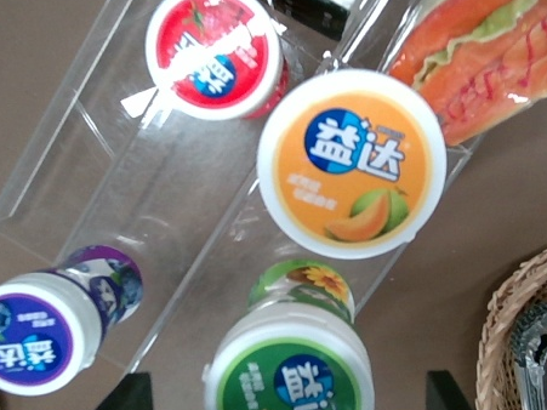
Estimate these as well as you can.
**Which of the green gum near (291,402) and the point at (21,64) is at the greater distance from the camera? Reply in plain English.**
The point at (21,64), I'd say.

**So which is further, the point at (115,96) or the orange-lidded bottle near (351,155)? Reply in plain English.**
The point at (115,96) is further.

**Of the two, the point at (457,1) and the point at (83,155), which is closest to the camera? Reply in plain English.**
The point at (457,1) is closest.

